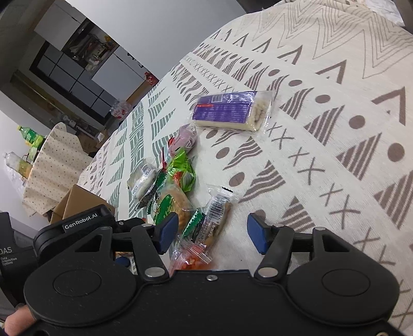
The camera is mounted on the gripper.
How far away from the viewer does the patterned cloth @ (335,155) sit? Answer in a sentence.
Its depth is about 13.0 cm.

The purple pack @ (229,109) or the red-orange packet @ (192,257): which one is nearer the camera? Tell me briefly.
Going with the red-orange packet.

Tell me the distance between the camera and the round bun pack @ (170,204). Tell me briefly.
Depth: 19.3 cm.

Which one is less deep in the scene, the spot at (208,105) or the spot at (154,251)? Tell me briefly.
Going with the spot at (154,251).

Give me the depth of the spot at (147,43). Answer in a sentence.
It's about 114.8 cm away.

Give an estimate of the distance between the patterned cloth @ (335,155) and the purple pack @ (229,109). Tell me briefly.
~13.3 cm

